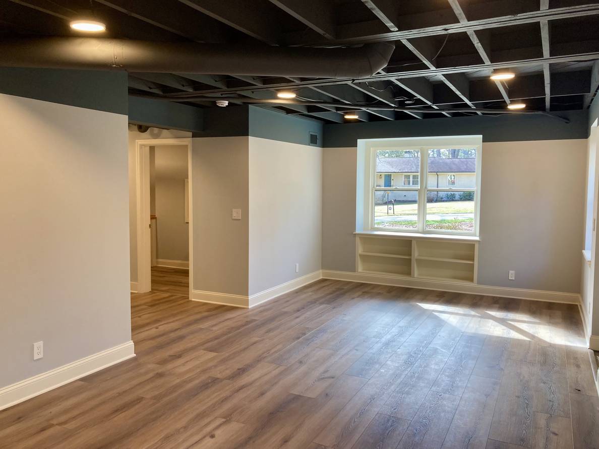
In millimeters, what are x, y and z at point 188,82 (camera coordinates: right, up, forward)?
(-1116, 1427, 4777)

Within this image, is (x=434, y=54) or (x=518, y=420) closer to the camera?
(x=518, y=420)

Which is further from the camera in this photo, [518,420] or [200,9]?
[518,420]

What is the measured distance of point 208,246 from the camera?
20.2 ft

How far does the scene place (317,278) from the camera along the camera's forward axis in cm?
775

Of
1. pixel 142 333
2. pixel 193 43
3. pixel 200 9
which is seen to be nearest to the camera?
pixel 200 9

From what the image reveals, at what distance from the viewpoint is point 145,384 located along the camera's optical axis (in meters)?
3.70

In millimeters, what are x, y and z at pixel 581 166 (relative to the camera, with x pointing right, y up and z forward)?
(3643, 755, 6145)

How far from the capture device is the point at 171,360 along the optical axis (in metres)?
4.20

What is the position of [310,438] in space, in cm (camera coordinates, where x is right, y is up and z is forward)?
(7, -133, 295)

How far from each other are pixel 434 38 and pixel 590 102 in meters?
2.94

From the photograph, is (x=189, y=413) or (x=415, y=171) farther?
(x=415, y=171)

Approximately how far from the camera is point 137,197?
21.7 ft

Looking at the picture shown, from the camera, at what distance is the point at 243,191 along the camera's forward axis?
5.89 meters

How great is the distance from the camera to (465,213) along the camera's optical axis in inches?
286

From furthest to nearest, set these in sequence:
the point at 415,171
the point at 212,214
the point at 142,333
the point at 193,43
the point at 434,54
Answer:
the point at 415,171
the point at 212,214
the point at 142,333
the point at 434,54
the point at 193,43

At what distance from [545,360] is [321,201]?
168 inches

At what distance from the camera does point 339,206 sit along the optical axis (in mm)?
7711

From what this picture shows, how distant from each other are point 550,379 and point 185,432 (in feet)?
9.54

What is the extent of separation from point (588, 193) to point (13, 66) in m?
6.01

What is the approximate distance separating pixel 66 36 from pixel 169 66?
2.34 feet

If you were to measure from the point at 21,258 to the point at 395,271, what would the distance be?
554 cm

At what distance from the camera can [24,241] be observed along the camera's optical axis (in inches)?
130
